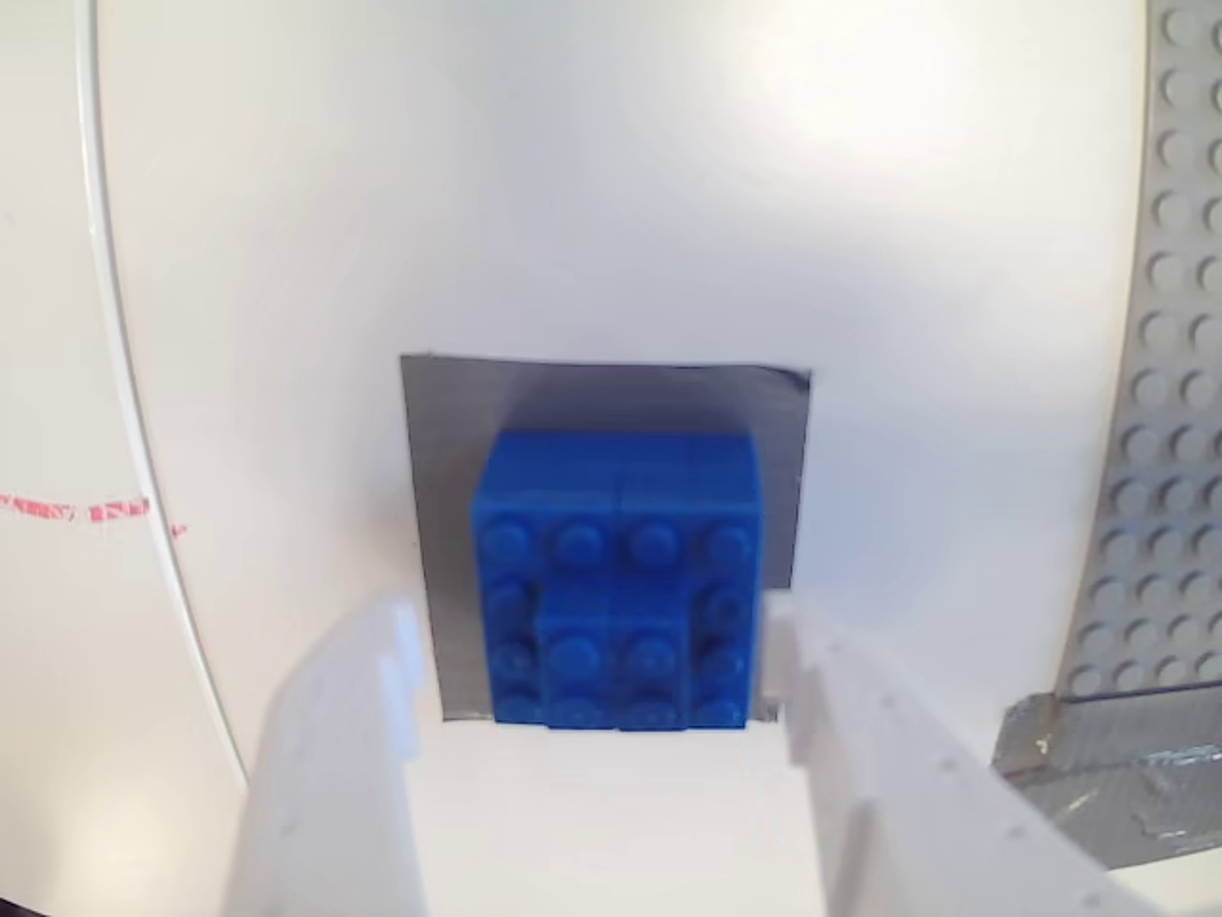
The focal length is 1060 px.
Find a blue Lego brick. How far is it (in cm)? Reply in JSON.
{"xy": [617, 539], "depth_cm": 11.6}
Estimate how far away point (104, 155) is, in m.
0.12
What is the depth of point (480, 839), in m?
0.16
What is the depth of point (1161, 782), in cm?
15.8
